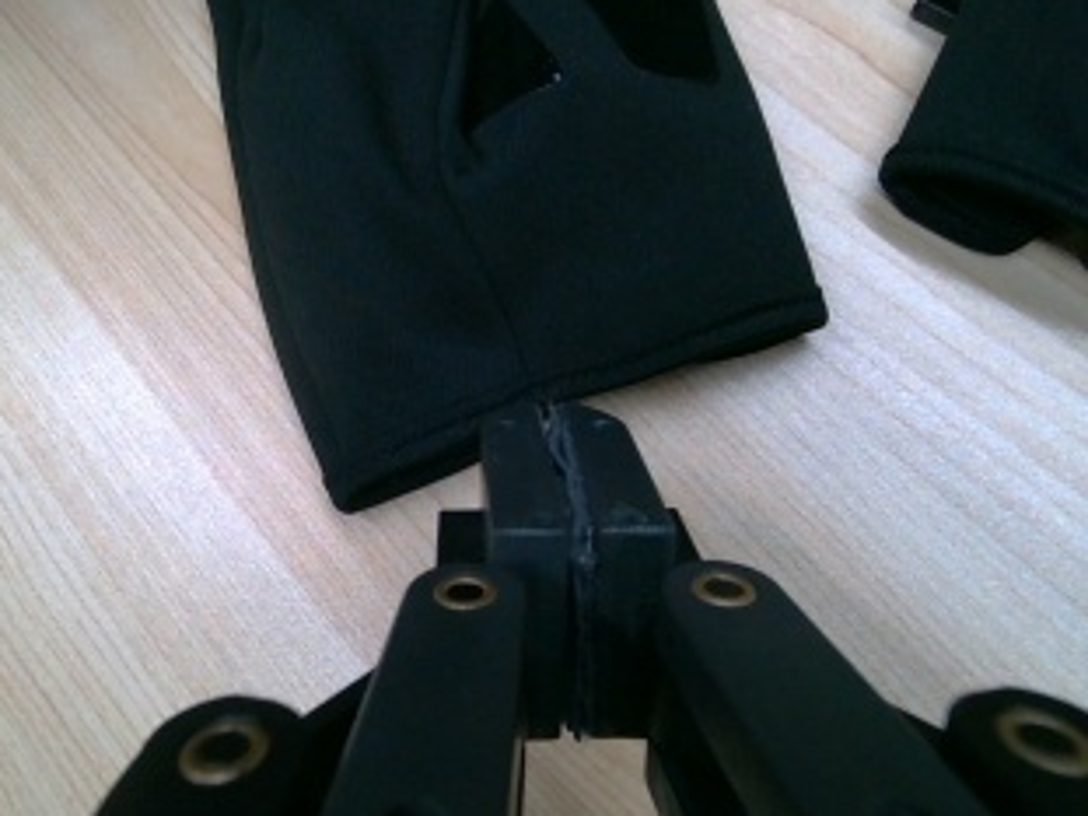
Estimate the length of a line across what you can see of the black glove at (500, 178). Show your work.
Real size ≈ 10.2 cm
Edge pixels: (252, 262), (749, 96)
Apparent size = √((749 − 252)² + (262 − 96)²) = 524 px
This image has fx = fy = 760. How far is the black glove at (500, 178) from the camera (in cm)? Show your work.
Depth = focal length × real size ÷ apparent size = 760 × 10.2 ÷ 524 = 14.8 cm
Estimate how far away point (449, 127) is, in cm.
14.9
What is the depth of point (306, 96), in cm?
15.5
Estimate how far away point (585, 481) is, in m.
0.082
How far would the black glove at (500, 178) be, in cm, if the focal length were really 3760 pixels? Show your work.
Depth = focal length × real size ÷ apparent size = 3760 × 10.2 ÷ 524 = 73.2 cm
